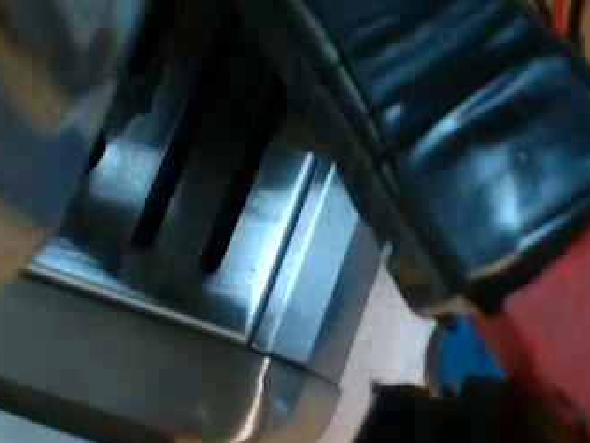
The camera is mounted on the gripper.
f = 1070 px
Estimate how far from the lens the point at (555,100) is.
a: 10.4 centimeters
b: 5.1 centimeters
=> a: 10.4 centimeters
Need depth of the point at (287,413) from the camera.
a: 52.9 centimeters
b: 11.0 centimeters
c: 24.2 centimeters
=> c: 24.2 centimeters
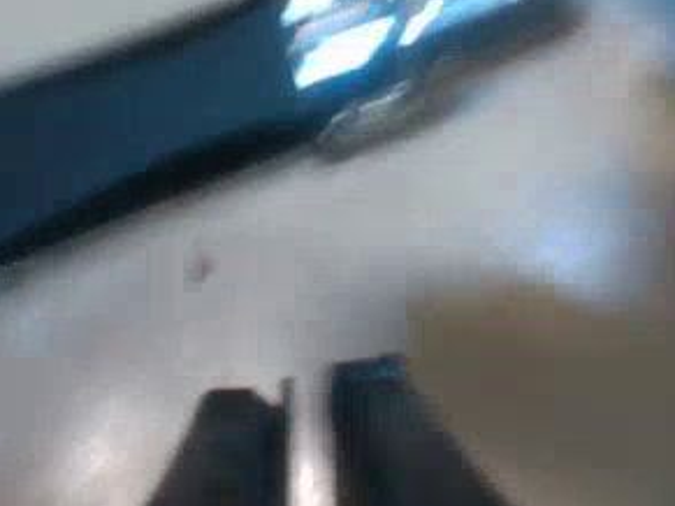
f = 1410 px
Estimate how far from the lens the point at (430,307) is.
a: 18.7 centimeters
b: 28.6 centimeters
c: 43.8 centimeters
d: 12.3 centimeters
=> a: 18.7 centimeters
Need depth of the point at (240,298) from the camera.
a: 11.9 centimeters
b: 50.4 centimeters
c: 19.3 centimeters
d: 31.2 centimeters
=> c: 19.3 centimeters
